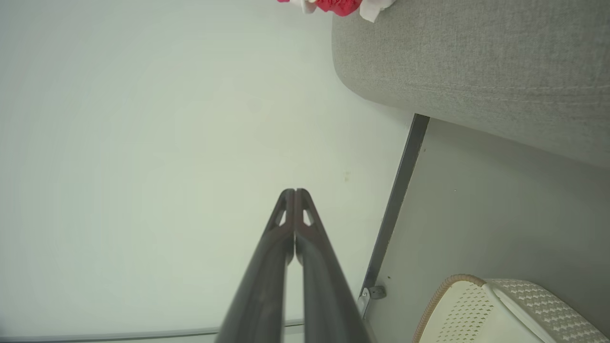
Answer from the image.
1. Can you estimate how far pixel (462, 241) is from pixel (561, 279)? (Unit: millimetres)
198 mm or so.
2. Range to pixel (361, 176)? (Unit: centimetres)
I'd estimate 69.6 cm.
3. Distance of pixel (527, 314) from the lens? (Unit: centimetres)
Estimated at 29.3 cm.
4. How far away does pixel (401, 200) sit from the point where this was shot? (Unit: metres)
0.767 m, roughly.
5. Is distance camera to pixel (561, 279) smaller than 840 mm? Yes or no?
Yes.
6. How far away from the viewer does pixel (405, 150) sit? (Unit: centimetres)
Looks like 68.1 cm.
